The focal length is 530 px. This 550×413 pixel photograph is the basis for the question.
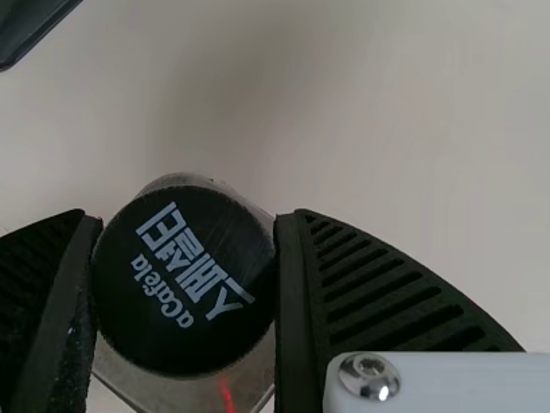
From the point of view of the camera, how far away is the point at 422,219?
28.7cm

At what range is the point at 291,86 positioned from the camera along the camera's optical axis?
30.5cm

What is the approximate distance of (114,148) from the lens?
11.30 inches

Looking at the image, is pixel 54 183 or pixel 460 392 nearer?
pixel 460 392

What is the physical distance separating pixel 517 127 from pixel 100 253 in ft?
0.882

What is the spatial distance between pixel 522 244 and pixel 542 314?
0.036 m

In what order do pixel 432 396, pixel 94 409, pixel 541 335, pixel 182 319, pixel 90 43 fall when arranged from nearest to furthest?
pixel 432 396 < pixel 182 319 < pixel 94 409 < pixel 541 335 < pixel 90 43

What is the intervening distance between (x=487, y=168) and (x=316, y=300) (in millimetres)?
233

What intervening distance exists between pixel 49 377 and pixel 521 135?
29.3 cm

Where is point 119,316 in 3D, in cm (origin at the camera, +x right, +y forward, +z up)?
(-3.2, 10.6, -2.3)

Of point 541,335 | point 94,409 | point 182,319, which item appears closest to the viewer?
point 182,319

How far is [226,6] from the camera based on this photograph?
31.9cm

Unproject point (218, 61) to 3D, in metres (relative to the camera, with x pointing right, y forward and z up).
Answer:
(-0.034, 0.307, 0.087)

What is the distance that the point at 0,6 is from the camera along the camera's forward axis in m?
0.277

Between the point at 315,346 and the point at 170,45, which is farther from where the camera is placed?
the point at 170,45

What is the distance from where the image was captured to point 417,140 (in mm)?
300

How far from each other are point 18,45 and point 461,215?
10.70 inches

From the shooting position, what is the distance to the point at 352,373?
7.1cm

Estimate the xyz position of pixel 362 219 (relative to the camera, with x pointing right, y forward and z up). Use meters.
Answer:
(0.046, 0.285, -0.007)

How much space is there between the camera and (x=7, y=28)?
0.288 m

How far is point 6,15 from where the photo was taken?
28.4cm

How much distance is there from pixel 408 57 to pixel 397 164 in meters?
0.070

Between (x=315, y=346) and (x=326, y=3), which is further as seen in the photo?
(x=326, y=3)
